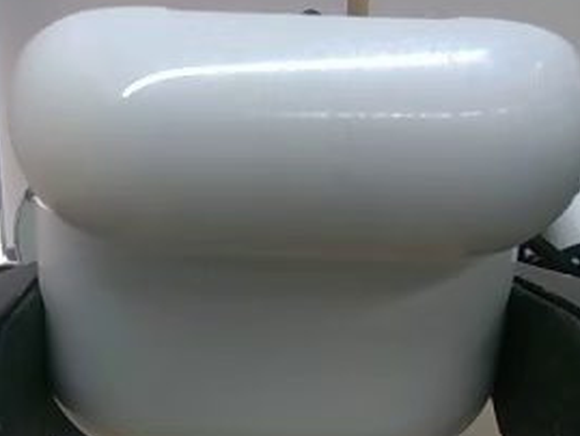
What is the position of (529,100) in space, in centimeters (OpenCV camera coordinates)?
(2.0, -1.0, 7.6)

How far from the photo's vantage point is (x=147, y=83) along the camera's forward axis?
0.07 m

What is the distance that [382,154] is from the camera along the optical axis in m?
0.07

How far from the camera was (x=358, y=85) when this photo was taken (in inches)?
2.92

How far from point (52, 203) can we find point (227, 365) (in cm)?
2.5

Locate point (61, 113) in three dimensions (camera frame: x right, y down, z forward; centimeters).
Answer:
(-2.0, -0.9, 7.2)

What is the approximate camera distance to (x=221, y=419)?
90mm

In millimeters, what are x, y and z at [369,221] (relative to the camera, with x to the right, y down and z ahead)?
(7, 0, 76)

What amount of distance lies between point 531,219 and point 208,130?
1.18 inches

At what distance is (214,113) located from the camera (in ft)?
0.24

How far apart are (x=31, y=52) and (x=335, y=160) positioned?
29 mm

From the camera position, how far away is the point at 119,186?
0.07 metres

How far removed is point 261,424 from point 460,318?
0.02 meters

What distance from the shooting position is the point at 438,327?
88mm

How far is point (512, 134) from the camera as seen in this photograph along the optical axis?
0.07m

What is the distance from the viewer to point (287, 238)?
77mm
